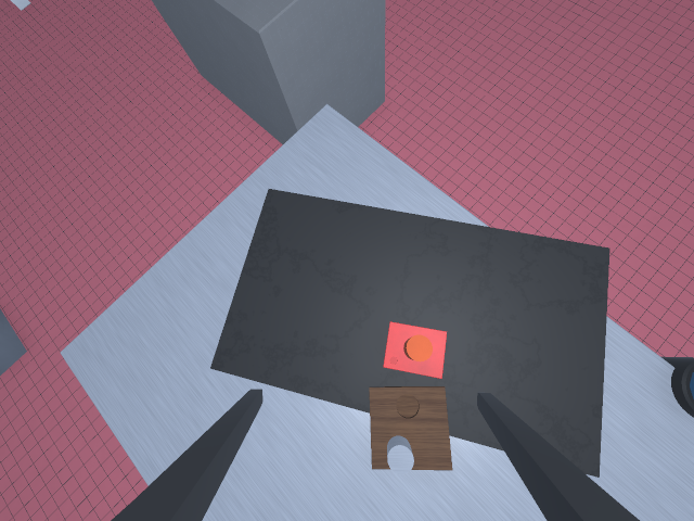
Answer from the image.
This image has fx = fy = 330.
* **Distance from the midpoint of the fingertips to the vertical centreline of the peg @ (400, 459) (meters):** 0.122
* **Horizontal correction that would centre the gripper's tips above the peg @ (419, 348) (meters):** 0.055
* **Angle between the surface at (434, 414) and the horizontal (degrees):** 0
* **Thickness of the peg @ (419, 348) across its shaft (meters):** 0.032
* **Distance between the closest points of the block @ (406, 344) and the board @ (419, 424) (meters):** 0.016
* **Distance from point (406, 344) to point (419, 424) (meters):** 0.159
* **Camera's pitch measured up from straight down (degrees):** 17
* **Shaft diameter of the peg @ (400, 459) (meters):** 0.035
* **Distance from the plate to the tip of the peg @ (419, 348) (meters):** 0.057
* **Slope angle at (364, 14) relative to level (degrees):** 90
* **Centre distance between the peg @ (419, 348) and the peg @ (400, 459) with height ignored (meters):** 0.144
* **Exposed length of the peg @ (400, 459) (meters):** 0.051
